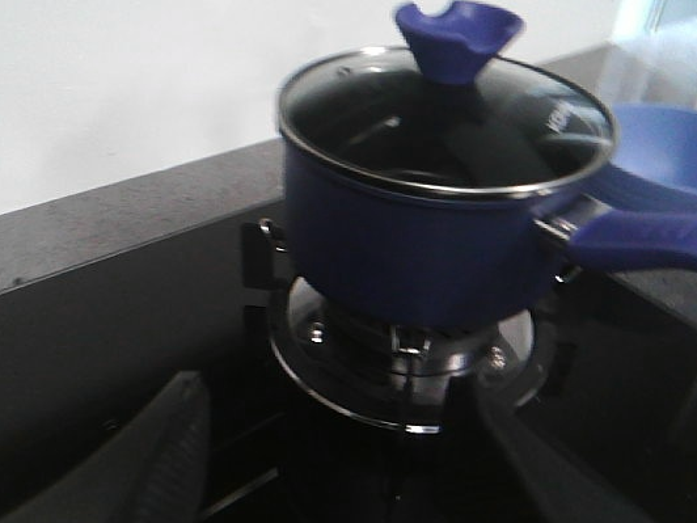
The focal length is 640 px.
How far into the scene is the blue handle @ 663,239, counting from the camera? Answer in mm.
249 mm

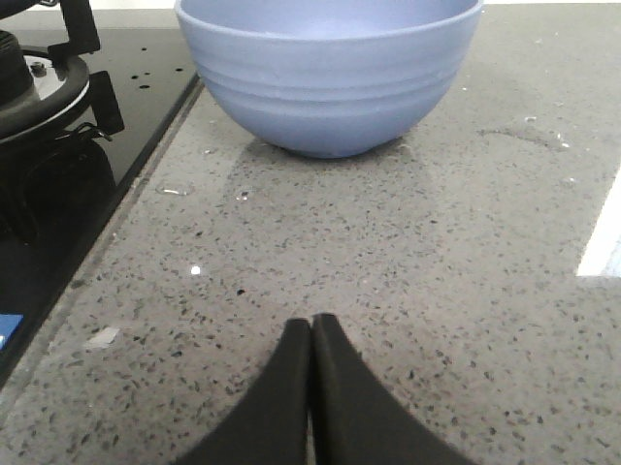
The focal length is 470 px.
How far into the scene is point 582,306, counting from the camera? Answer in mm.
169 mm

